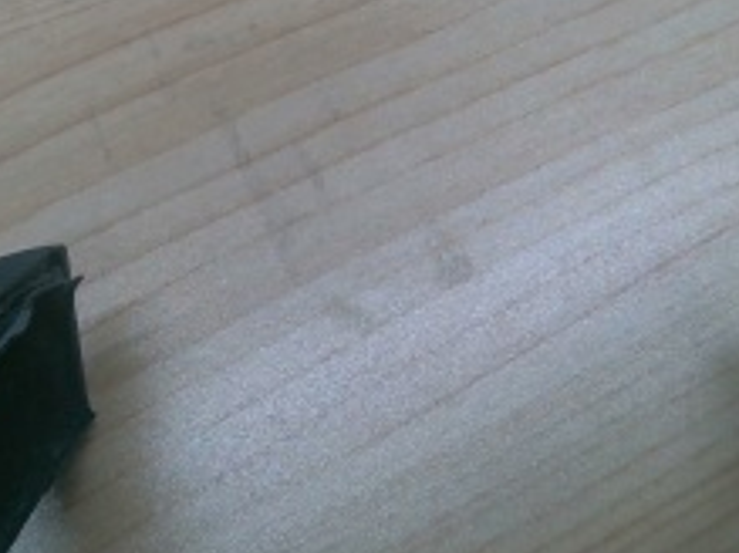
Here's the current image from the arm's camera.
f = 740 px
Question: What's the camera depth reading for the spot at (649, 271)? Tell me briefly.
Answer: In this image, the depth of the spot at (649, 271) is roughly 0.107 metres.

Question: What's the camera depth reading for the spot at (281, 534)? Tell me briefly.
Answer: In this image, the depth of the spot at (281, 534) is roughly 0.094 metres.

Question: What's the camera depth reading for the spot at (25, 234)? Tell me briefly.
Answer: In this image, the depth of the spot at (25, 234) is roughly 0.108 metres.

